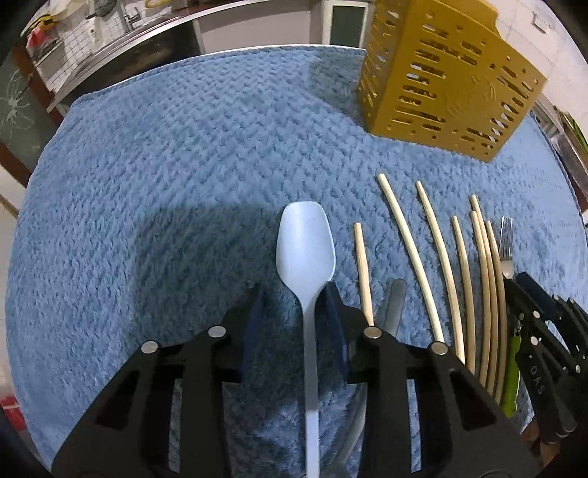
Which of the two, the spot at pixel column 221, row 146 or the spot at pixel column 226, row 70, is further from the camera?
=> The spot at pixel column 226, row 70
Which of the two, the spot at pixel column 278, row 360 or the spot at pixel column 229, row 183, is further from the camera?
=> The spot at pixel column 229, row 183
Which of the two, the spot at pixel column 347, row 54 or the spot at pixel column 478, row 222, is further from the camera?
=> The spot at pixel column 347, row 54
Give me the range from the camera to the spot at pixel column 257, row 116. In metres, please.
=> 0.177 m
